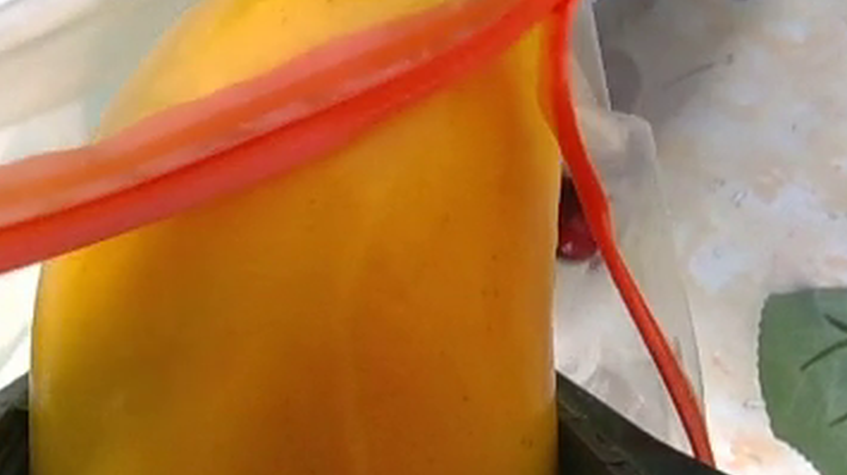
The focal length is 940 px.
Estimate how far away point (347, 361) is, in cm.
9.4
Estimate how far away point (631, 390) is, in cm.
27.9
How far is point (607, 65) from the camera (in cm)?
27.1
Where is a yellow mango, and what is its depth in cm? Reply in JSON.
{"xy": [294, 421], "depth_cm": 9.3}
